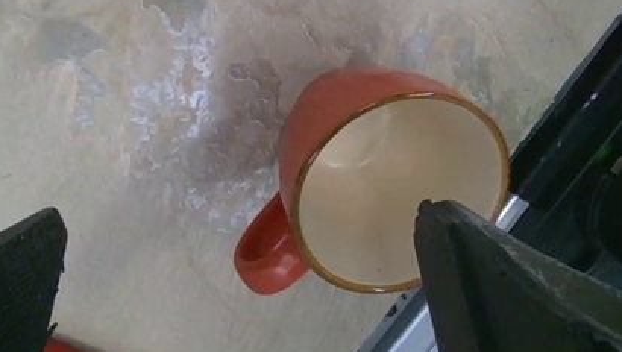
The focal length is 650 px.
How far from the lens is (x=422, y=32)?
8.68 inches

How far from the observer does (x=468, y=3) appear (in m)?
0.219

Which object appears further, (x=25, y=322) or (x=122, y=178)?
(x=122, y=178)

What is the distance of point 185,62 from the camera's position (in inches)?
8.00

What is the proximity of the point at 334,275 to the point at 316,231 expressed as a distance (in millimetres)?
14

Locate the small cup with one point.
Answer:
(392, 194)

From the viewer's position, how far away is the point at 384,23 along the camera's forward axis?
0.215 metres

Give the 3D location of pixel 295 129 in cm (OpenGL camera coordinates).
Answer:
(-0.5, 1.4, -19.2)

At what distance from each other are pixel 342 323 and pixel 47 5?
0.169 m

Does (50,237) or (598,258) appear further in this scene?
(598,258)

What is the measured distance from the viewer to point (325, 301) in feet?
0.876

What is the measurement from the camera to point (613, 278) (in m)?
0.290

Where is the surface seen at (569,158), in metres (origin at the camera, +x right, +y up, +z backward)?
(0.101, 0.007, -0.260)

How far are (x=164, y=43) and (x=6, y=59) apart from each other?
0.047m

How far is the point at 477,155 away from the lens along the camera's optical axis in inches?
7.42

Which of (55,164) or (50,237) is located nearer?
(50,237)

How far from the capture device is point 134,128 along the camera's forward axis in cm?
20.9

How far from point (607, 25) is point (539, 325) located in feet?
0.611
